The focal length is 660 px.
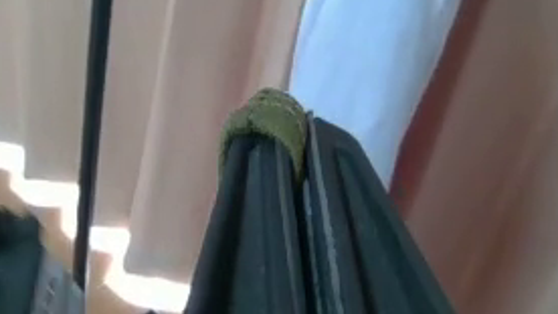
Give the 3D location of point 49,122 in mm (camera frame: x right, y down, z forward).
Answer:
(-418, -62, 1181)

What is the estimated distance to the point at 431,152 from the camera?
0.802 m

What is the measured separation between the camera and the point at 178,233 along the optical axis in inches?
42.43

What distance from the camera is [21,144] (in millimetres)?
1246

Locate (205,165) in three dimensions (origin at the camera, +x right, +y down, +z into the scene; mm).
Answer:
(-112, 13, 987)

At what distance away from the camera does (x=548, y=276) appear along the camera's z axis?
779mm

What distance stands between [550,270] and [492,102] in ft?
0.694

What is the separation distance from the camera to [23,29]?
1.085m

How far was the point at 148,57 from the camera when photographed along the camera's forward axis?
0.998m

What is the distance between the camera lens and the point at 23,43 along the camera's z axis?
1102 mm

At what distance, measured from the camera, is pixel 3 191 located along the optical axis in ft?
4.458

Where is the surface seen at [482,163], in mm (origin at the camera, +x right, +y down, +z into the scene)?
(231, 8, 767)

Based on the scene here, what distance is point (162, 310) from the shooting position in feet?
3.868
